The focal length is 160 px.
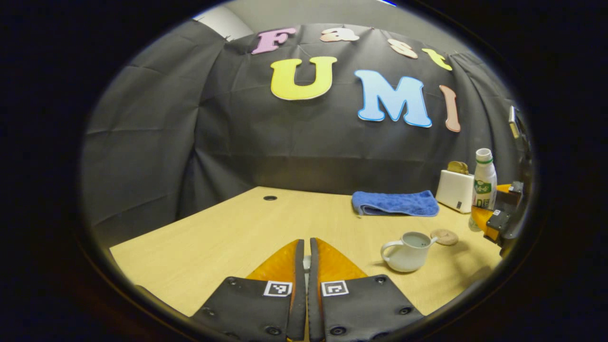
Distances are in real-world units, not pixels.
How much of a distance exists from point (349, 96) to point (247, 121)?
1.722 ft

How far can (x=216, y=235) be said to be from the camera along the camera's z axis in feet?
0.995

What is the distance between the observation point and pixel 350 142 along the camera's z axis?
0.636 metres

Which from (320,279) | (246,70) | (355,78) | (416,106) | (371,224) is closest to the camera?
(320,279)

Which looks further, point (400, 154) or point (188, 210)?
point (188, 210)

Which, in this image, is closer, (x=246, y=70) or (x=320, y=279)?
(x=320, y=279)

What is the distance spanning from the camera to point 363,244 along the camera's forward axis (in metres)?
0.304

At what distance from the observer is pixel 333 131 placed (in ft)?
2.120

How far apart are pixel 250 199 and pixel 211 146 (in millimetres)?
449

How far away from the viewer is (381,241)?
308 millimetres

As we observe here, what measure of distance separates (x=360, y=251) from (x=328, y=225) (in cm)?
14.1

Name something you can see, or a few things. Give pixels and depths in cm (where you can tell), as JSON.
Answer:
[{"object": "coaster", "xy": [445, 236]}, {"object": "table", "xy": [228, 228], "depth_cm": 35.0}]

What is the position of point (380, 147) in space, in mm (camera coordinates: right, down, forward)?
(342, -126, 605)

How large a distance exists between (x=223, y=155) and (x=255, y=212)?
47.5 cm

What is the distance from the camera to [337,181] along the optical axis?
67.6 centimetres

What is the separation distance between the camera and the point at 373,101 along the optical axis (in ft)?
1.909

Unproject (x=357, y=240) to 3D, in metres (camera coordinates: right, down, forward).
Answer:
(0.133, 0.191, 0.326)

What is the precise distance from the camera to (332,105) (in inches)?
24.90
